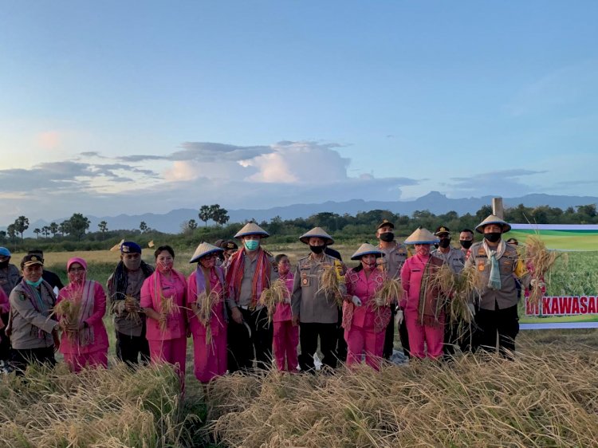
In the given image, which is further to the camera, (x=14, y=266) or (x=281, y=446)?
(x=14, y=266)

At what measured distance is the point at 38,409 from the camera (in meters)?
4.78

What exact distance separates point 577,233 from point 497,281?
12.0ft

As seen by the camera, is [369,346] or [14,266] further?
[14,266]

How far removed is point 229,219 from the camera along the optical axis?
50.0 meters

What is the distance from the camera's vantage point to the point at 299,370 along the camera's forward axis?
6.59 meters

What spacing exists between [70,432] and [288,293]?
2.76 metres

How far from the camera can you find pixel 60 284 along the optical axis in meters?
7.57

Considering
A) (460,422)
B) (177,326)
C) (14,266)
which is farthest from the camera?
(14,266)

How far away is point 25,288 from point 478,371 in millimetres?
4925

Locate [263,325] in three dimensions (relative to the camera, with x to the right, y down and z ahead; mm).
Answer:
(-445, 1276, 6391)

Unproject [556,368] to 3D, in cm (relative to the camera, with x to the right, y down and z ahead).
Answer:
(205, 115, 405)

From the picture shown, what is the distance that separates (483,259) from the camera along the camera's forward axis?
6.12 meters

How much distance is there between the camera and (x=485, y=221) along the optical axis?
6.31 meters

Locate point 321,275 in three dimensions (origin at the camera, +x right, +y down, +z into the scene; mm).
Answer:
(269, 609, 6023)

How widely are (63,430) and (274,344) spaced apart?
9.38 ft

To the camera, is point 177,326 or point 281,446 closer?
point 281,446

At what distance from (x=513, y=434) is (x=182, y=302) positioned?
380 centimetres

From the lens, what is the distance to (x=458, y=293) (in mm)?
5645

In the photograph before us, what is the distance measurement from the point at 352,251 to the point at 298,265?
67.7 ft

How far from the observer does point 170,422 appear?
4344mm

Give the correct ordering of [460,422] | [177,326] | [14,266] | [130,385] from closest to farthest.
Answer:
[460,422] → [130,385] → [177,326] → [14,266]

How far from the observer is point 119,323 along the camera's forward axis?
6.10m
